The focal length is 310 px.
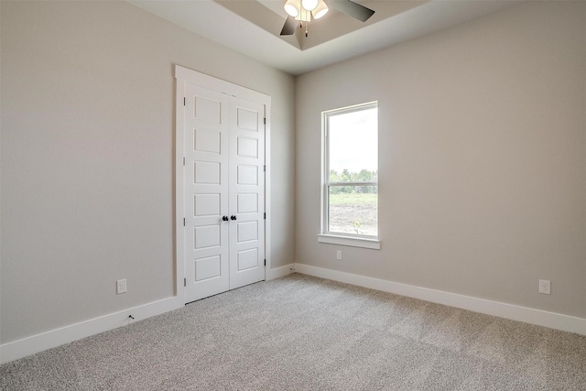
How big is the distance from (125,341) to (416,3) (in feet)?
12.6

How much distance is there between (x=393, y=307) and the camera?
3.21 m

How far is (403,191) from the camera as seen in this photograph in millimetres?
3576

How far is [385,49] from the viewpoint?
3.66m

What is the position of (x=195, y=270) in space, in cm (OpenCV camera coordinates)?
(-106, 82, 340)

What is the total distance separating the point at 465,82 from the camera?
313 centimetres

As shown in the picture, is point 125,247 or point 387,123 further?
point 387,123

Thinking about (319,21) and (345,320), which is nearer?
(345,320)

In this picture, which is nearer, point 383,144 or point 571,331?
point 571,331

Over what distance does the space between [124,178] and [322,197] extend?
248 cm

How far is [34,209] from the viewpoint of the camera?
234cm

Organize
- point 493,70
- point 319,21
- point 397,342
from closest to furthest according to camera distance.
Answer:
point 397,342, point 493,70, point 319,21

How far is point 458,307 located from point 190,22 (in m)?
3.97

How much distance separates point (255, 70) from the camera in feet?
13.2

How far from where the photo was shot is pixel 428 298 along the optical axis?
3.38 meters

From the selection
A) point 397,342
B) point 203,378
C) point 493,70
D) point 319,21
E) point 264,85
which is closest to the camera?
point 203,378

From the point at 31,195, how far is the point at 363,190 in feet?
10.8

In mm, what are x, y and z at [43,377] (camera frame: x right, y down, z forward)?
(-1615, 1180, 2014)

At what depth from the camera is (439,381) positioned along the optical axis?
6.43ft

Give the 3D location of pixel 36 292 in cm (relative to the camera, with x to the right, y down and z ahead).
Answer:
(-194, 73, 235)

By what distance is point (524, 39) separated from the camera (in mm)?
2816

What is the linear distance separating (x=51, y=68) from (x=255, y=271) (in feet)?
9.59

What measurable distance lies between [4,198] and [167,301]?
160 centimetres
